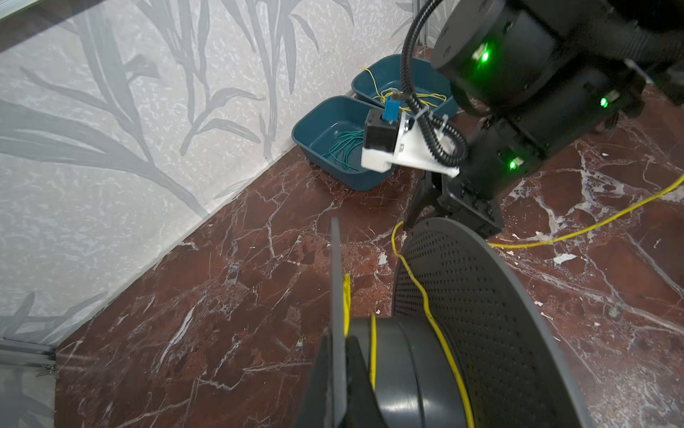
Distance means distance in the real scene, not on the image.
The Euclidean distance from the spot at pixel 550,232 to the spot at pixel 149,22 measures 687 mm.
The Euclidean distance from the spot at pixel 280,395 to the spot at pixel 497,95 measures 393 mm.
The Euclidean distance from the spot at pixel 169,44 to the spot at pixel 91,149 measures 213 mm.
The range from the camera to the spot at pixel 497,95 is 159 mm.
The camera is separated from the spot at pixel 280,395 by 325 mm.
